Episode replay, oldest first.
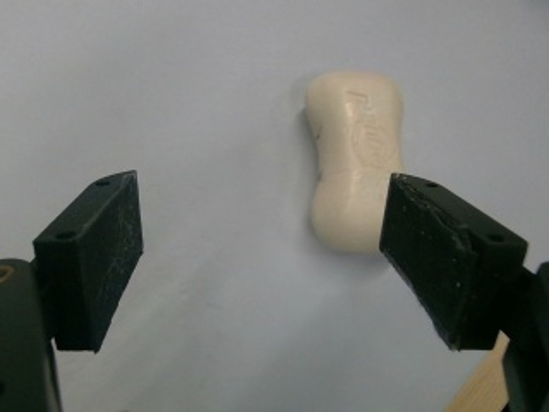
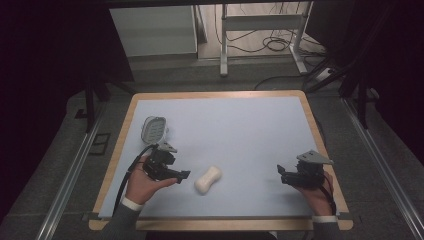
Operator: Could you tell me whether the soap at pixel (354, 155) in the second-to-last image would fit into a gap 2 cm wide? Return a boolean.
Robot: false
